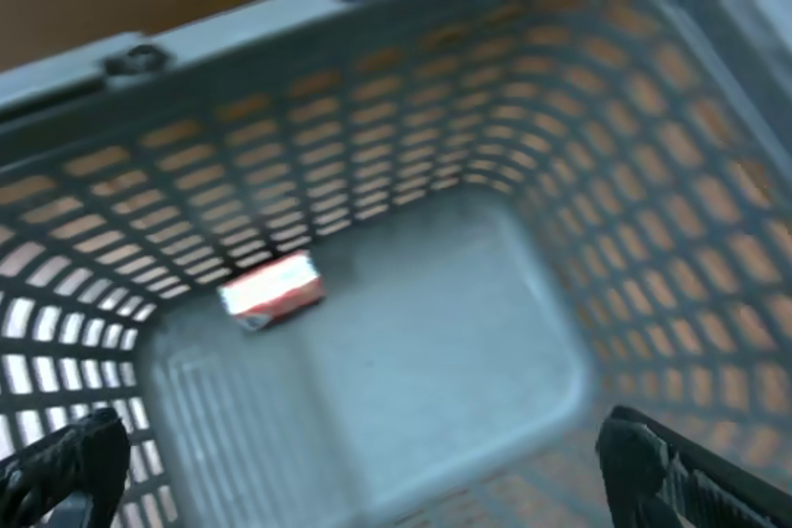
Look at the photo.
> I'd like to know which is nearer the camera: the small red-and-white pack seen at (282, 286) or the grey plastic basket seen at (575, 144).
the grey plastic basket
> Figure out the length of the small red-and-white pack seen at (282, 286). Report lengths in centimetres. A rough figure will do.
7 centimetres
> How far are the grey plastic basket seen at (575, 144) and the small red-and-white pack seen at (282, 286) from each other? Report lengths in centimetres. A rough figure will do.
23 centimetres
